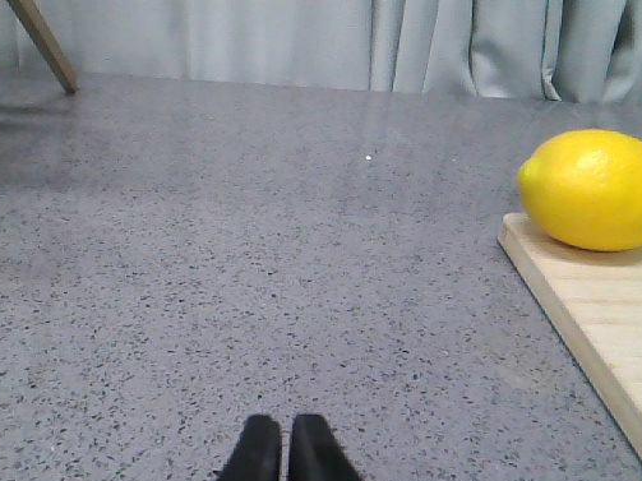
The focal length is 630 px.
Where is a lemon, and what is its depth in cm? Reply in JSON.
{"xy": [599, 190], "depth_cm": 32.0}
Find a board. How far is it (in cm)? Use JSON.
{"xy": [619, 306], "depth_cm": 31.4}
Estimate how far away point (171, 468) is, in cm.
23.8
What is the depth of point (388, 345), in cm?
30.8
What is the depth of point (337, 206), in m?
0.44
